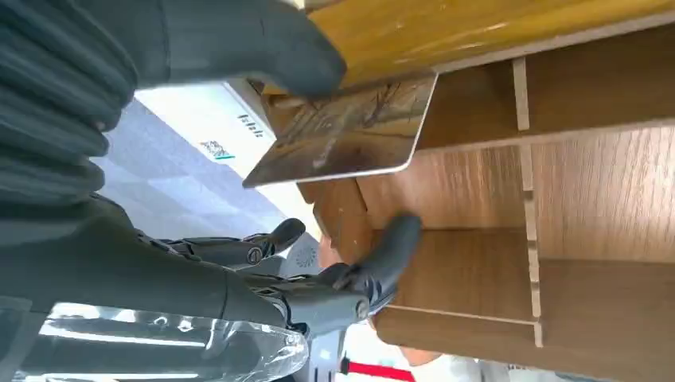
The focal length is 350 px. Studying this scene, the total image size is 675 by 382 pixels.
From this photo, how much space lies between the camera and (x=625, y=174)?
159 millimetres

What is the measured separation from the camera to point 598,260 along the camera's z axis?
19.5 cm

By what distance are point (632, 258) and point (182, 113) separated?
11.44 inches

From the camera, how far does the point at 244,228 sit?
9.004ft

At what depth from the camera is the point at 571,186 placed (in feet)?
0.565

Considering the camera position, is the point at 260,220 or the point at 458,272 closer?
the point at 458,272

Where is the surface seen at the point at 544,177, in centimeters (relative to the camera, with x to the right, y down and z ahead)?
(10.5, -0.8, 17.4)

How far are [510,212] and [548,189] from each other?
0.023m

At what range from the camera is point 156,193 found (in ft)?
8.221

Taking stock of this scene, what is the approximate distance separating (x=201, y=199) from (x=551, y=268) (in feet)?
8.079

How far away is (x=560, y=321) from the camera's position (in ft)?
0.610

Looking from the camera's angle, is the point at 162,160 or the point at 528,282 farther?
the point at 162,160

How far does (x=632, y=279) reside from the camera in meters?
0.183

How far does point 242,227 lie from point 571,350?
2.686m

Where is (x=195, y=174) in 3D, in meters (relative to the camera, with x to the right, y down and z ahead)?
(-0.879, -0.116, 2.119)

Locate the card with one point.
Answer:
(344, 131)

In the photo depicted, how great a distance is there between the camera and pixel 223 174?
2.043 meters
